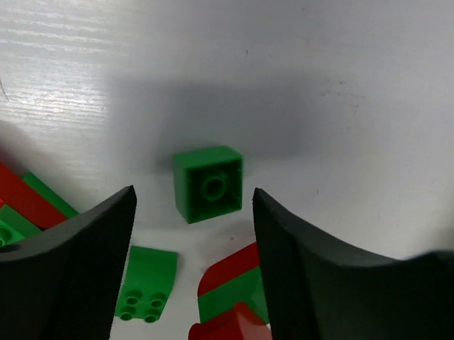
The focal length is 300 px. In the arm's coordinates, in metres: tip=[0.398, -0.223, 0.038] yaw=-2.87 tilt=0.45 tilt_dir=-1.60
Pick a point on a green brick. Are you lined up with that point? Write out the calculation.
Green brick: at (6, 227)
Spot straight below the gripper: (193, 189)
Offset right in the picture ≈ -0.085 m
Offset up in the picture ≈ -0.006 m
Picture right, in the arm's axes = (cos(yaw), sin(yaw)) = (cos(-2.87), sin(-2.87)) = (-0.963, -0.268)
Picture up, in the arm's axes = (-sin(yaw), cos(yaw)) = (0.268, -0.963)
Move = offset right * picture right + offset up * picture up = -0.085 * (-0.963, -0.268) + (-0.006) * (0.268, -0.963) = (0.080, 0.029) m
Goal = tip + move = (0.398, -0.223) + (0.080, 0.029) = (0.478, -0.194) m
Length of the move = sqrt(0.080^2 + 0.029^2) = 0.085 m
Lined up (within 0.02 m)? 0.085 >= 0.02, so no
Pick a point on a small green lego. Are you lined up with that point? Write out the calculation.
Small green lego: at (245, 289)
Spot straight below the gripper: (193, 189)
Offset right in the picture ≈ 0.031 m
Offset up in the picture ≈ -0.073 m
Picture right, in the arm's axes = (cos(yaw), sin(yaw)) = (cos(-2.87), sin(-2.87)) = (-0.963, -0.268)
Picture up, in the arm's axes = (-sin(yaw), cos(yaw)) = (0.268, -0.963)
Move = offset right * picture right + offset up * picture up = 0.031 * (-0.963, -0.268) + (-0.073) * (0.268, -0.963) = (-0.049, 0.062) m
Goal = tip + move = (0.398, -0.223) + (-0.049, 0.062) = (0.349, -0.161) m
Length of the move = sqrt((-0.049)^2 + 0.062^2) = 0.079 m
Lined up (within 0.02 m)? 0.079 >= 0.02, so no
